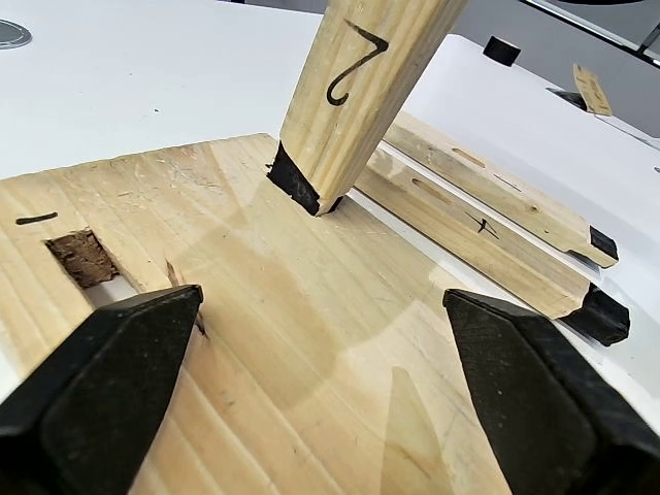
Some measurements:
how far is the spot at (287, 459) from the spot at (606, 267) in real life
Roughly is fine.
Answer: 271 millimeters
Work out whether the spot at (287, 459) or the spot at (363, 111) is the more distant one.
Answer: the spot at (363, 111)
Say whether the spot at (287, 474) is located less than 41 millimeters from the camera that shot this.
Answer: nope
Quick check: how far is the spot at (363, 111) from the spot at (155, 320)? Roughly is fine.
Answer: 103 millimeters
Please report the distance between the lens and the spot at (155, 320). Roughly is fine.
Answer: 72 millimeters
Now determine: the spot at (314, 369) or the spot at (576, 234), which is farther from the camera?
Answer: the spot at (576, 234)
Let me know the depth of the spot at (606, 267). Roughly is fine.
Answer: 234 millimeters
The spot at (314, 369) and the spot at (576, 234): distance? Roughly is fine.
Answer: 234 millimeters
